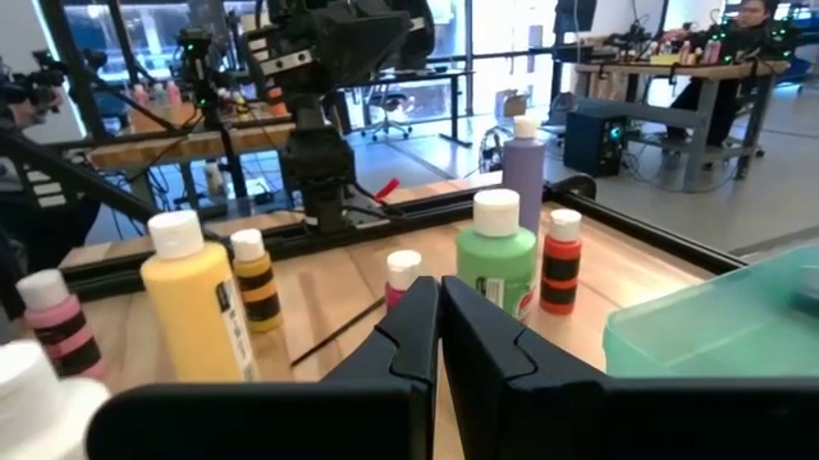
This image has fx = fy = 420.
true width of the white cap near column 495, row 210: 2.7 centimetres
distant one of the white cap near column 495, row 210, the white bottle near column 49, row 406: The white cap
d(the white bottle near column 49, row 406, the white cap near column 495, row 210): 21.5 centimetres
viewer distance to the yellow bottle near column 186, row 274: 24.4 centimetres
